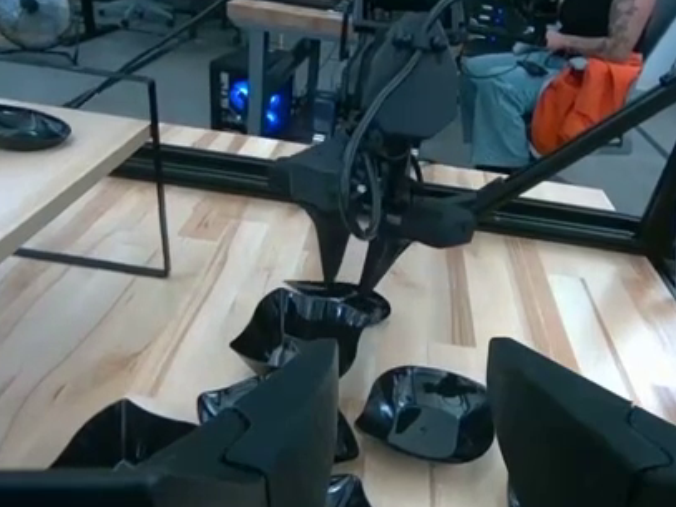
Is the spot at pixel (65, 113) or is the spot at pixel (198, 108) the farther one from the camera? The spot at pixel (198, 108).
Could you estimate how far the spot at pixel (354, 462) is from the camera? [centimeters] 34.9 cm.
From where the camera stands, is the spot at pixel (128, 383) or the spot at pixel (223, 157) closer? The spot at pixel (128, 383).
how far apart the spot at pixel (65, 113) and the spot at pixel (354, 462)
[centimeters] 33.1 cm.
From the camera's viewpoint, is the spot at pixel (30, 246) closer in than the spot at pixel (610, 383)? Nope.
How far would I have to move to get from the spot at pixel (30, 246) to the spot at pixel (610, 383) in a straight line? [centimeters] 54.1 cm.
